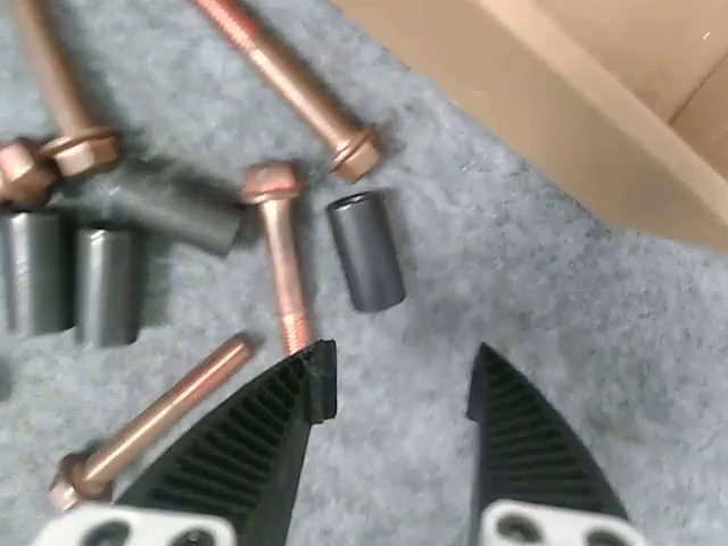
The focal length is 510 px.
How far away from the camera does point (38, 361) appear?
162 mm

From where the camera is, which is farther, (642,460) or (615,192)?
(642,460)

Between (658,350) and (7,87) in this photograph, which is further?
(658,350)

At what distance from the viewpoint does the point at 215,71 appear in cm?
15.0

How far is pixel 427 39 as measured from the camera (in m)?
0.12

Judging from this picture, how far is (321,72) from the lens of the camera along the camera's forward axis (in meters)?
0.15

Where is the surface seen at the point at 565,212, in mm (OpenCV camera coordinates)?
(65, -21, 176)

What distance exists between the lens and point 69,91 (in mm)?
136

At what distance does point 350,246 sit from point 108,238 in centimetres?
6.7

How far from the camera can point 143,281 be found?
6.30 inches

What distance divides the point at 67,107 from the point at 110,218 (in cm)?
3.3

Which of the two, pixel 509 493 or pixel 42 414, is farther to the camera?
pixel 42 414

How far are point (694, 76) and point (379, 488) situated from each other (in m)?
0.18

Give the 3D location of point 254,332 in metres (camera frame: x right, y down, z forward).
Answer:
(-0.040, 0.020, 0.169)

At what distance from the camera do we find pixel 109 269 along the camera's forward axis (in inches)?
5.61

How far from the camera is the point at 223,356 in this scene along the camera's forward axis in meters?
0.16

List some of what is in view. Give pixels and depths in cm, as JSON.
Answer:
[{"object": "bolt", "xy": [282, 263], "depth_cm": 15.6}]

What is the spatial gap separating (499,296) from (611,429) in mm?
73
